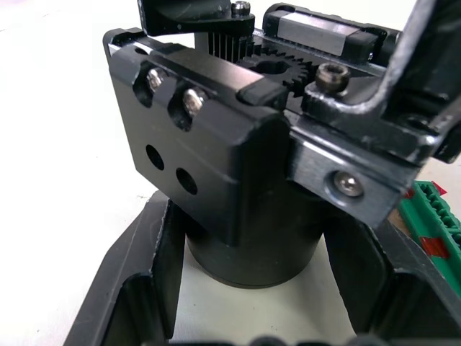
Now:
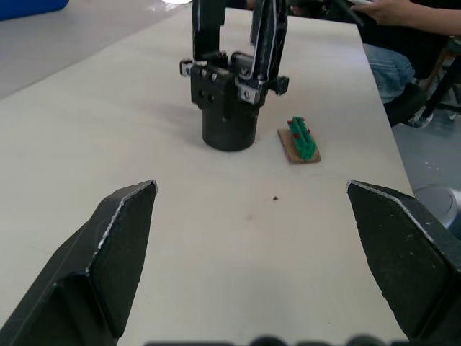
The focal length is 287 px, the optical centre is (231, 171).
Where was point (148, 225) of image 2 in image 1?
on the gripper
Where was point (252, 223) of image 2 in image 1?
out of view
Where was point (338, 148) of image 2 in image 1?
out of view
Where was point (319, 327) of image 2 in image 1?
out of view
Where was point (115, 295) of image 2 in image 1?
on the gripper
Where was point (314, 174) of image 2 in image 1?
out of view
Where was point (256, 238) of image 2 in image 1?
out of view
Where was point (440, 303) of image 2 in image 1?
on the gripper
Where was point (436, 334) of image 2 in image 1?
on the gripper
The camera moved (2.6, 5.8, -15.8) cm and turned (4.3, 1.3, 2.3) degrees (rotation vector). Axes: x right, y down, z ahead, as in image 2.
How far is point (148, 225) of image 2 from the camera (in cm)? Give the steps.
Same point in image 1: it moves with the camera, so can't triangulate
Depth ≈ 9.4 cm
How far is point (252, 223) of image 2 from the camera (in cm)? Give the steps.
Same point in image 1: out of view, so can't triangulate
Depth ≈ 18.7 cm
